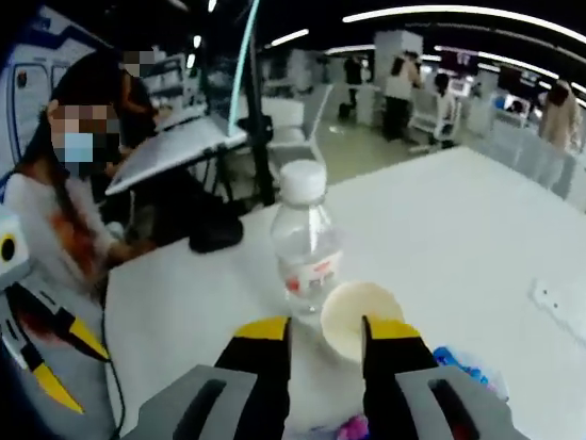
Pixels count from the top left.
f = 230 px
Distance from the surface at (408,90) to the surface at (210,272), in m? A rough figure will do. Answer: about 3.2 m
Which lies at the greater depth: the surface at (397,169) or the surface at (313,371)? Answer: the surface at (397,169)
how far is the surface at (372,86) from the surface at (313,371) in real life
In m, please. A rough figure will do. Answer: about 3.9 m
What depth does the camera see the surface at (408,90) at, in m? A rough figure will do. Answer: about 2.3 m
Please report the distance between the lens and the surface at (372,86). In m, please. A rough figure will do. Answer: about 3.1 m
Depth to the surface at (422,126), please. In m, please. A rough figure will do. Answer: about 2.3 m
How far away does the surface at (304,128) sit from the point where this was shot, in m? A rough figure will do. Answer: about 1.5 m
Could you check if the surface at (210,272) is closer to the camera than 0.7 m? Reply YES or NO. Answer: YES
